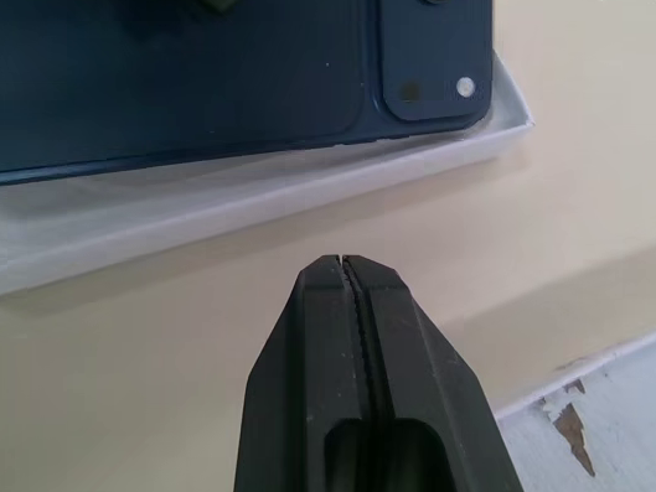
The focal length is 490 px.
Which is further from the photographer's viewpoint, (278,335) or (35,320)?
(35,320)

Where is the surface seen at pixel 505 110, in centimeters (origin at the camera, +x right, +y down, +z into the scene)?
(6.7, -5.1, 18.7)

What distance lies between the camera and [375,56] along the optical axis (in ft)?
0.475

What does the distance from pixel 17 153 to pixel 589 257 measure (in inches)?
7.33

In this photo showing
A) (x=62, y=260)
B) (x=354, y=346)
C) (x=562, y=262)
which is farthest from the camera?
(x=562, y=262)

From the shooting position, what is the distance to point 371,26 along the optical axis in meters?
0.142

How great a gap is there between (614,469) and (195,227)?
144 millimetres

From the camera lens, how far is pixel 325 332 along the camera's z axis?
6.9 centimetres

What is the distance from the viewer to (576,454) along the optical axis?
0.490 feet

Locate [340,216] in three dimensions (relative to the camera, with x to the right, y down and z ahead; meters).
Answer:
(0.004, -0.010, 0.165)

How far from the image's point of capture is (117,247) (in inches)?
5.28

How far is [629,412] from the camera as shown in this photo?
0.520 ft

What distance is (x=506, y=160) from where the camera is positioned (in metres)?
0.189

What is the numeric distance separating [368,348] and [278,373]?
0.013m

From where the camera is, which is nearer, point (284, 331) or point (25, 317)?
point (284, 331)

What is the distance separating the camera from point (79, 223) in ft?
0.445

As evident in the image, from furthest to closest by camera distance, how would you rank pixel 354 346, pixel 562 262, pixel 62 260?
pixel 562 262 → pixel 62 260 → pixel 354 346

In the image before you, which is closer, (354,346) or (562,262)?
(354,346)

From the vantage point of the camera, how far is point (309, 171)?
160mm

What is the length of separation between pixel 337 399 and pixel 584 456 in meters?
0.125

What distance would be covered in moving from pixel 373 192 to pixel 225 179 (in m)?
0.052

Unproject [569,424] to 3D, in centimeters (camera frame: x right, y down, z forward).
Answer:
(7.3, 5.4, 15.2)
